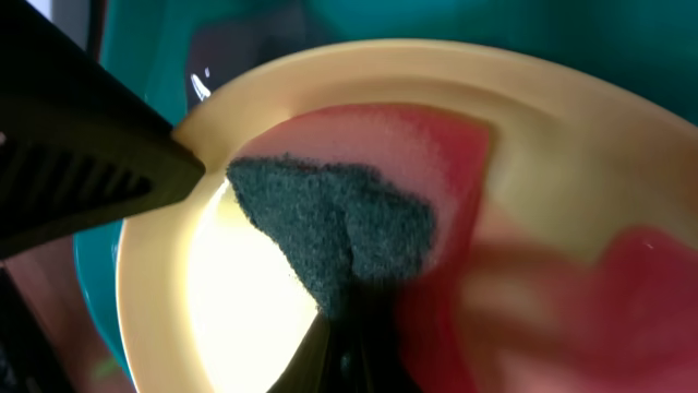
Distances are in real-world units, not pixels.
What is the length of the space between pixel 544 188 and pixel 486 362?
0.050m

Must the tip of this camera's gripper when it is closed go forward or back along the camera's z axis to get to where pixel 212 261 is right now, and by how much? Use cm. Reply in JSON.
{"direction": "forward", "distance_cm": 2.9}

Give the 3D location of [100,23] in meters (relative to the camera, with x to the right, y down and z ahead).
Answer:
(-0.122, -0.085, 0.174)

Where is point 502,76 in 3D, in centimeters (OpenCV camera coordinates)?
(3.1, -2.4, 7.1)

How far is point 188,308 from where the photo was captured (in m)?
0.127

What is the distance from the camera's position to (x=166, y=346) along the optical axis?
0.124m

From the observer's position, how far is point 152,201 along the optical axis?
0.093 m

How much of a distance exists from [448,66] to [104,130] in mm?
69

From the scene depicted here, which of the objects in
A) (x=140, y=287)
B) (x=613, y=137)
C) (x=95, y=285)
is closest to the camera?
(x=613, y=137)

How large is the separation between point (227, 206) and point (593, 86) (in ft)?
0.338

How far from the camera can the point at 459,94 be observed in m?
0.078

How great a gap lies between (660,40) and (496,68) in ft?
0.112

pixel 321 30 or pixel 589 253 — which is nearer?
pixel 589 253

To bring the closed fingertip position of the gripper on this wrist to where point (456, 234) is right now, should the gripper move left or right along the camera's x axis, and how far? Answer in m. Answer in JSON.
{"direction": "right", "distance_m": 0.028}

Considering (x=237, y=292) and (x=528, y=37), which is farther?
(x=237, y=292)

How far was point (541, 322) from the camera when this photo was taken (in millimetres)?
90

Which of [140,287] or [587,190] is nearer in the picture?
[587,190]

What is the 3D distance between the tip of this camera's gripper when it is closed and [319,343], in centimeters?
2.6

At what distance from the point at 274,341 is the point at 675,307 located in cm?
11.2

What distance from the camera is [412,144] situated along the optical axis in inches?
3.29

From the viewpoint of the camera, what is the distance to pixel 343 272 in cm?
8.1

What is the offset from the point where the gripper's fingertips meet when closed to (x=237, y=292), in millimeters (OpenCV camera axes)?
(-38, -1, 30)

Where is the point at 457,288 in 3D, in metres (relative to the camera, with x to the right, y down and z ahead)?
(0.030, 0.025, 0.096)

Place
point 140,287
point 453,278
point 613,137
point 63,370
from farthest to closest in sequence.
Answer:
1. point 63,370
2. point 140,287
3. point 453,278
4. point 613,137

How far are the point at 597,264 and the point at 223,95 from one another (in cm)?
10.0

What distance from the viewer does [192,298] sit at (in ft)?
0.415

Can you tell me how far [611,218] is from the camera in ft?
0.262
